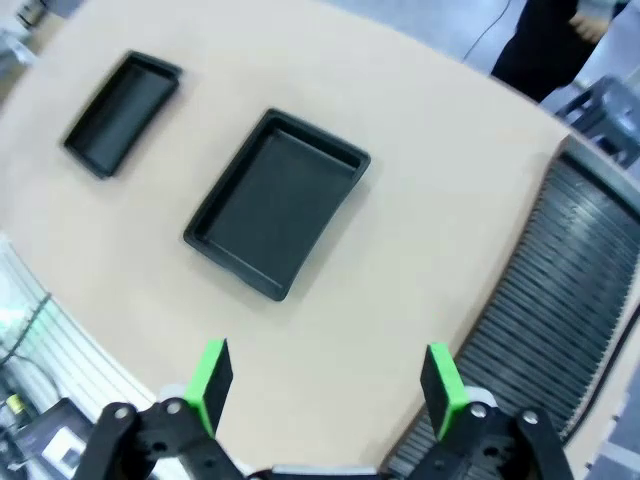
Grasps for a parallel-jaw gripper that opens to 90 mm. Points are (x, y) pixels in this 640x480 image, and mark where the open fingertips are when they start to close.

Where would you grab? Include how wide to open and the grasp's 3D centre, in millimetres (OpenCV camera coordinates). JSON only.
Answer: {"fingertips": [[233, 147], [266, 164]], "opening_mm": 51, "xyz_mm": [-85, -113, 417]}

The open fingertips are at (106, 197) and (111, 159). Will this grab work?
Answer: Yes

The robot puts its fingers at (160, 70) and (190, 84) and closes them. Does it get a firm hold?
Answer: No

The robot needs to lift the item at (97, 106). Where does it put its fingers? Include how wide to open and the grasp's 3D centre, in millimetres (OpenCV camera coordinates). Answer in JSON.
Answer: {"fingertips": [[155, 90], [194, 64]], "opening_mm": 68, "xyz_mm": [-211, -250, 450]}

